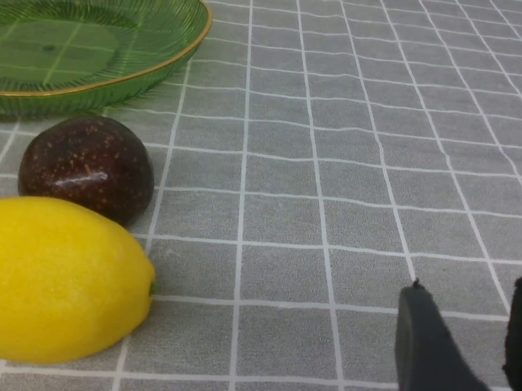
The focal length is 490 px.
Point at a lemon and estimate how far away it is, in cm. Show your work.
Pixel: (35, 277)
Endpoints: (38, 197), (38, 363)
Span in the image = 363 − 197 = 166 px
Actual span ≈ 6.6 cm
Depth = focal length × actual span ÷ span in the image = 490 × 6.6 ÷ 166 = 19.5 cm
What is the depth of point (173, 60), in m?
0.34
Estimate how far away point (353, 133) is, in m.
0.36
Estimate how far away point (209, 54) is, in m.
0.42
